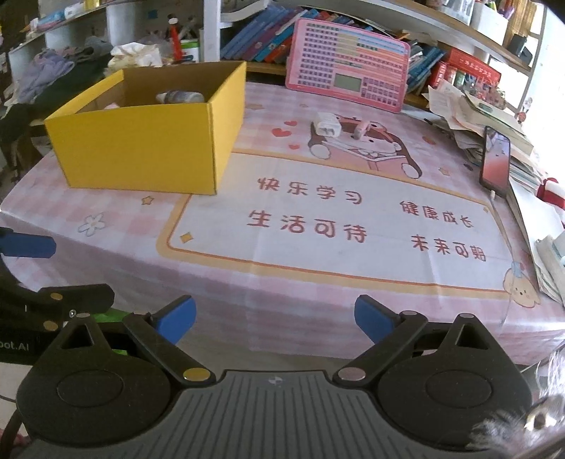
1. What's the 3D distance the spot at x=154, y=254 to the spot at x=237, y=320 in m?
0.112
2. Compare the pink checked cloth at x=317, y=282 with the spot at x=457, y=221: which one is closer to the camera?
pink checked cloth at x=317, y=282
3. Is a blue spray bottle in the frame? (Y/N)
N.
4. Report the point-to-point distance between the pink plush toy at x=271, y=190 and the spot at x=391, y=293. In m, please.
Not in the image.
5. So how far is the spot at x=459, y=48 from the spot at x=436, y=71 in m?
0.269
